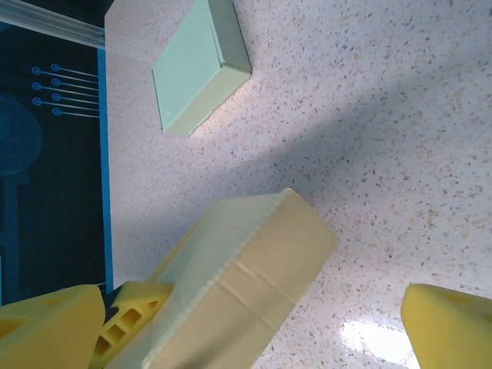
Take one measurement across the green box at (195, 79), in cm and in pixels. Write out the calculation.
Actual size ≈ 16.6 cm
Edges: (163, 130), (236, 17)
Apparent size = √((236 − 163)² + (130 − 17)²) = 135 px
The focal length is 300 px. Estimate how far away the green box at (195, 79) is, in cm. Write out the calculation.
Depth = focal length × actual size / apparent size = 300 × 16.6 / 135 = 36.9 cm
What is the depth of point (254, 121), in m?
0.33
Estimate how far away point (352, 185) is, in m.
0.25
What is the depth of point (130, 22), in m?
0.60
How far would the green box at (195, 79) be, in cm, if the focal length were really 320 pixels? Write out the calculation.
Depth = focal length × actual size / apparent size = 320 × 16.6 / 135 = 39.3 cm
